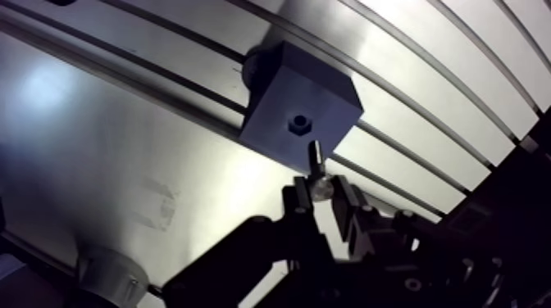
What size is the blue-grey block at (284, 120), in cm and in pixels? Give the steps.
Actual size ≈ 9.6 cm
Opposite edges: (265, 154), (320, 60)
Size in the image = sqrt((320 - 265)^2 + (154 - 60)^2) = 109 px
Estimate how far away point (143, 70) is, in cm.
30.5
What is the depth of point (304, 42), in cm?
27.4
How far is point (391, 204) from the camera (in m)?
0.385
